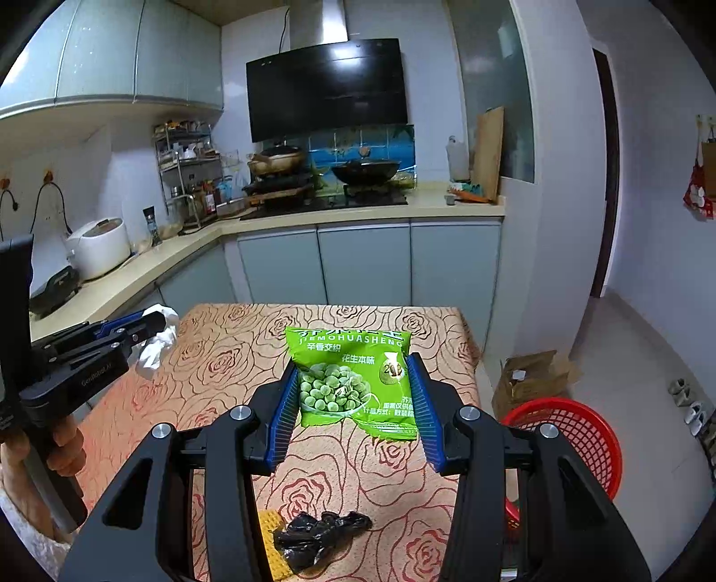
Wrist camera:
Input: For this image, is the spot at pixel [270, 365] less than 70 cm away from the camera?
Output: yep
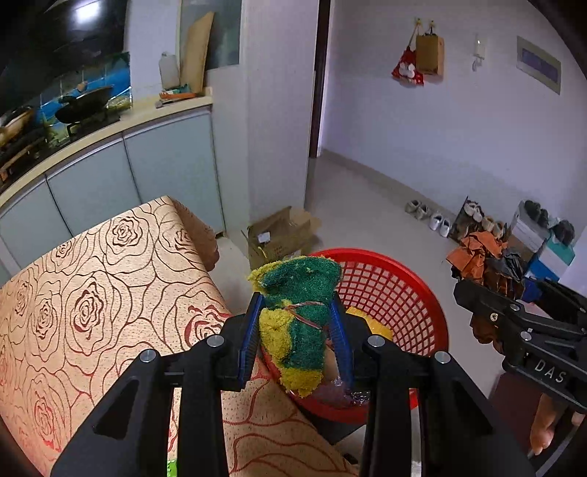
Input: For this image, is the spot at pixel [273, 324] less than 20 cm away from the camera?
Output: yep
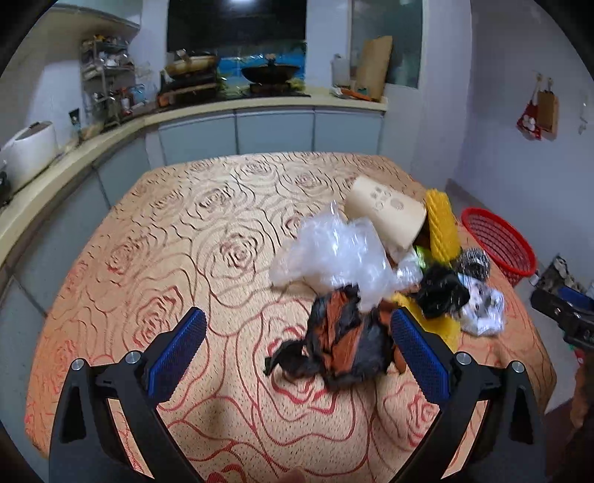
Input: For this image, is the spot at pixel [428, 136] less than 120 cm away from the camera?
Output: yep
